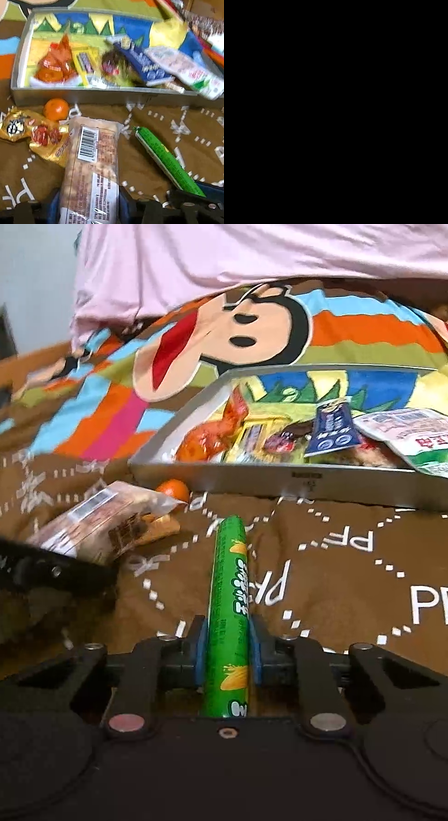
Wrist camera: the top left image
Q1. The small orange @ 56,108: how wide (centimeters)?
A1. 3.2 cm

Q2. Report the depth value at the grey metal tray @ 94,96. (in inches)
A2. 10.3 in

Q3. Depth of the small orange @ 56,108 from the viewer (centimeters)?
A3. 24.7 cm

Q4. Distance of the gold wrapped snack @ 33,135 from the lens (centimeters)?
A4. 21.2 cm

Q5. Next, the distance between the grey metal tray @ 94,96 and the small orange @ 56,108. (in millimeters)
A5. 53 mm

